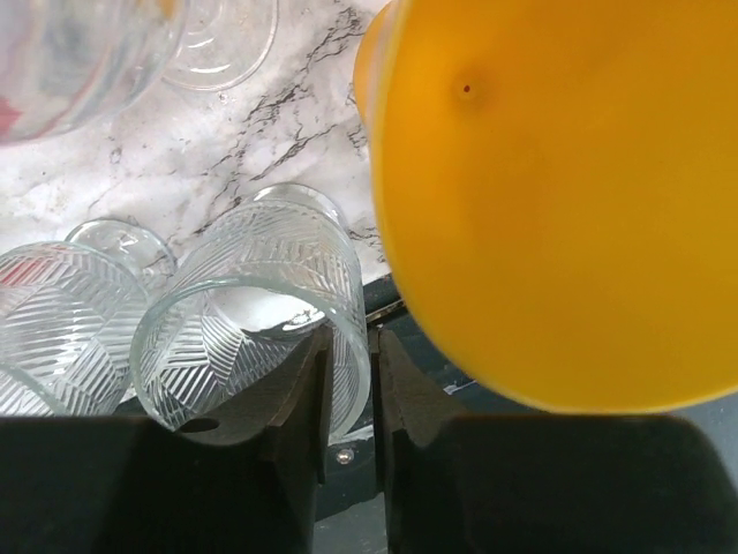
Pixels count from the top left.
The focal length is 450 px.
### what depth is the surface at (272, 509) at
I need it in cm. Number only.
7.2

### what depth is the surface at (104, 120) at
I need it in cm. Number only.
20.0

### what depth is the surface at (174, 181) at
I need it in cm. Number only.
21.4

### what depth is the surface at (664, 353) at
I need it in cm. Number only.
8.0

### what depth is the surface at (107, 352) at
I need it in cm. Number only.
15.8

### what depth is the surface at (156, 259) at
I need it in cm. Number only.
23.0

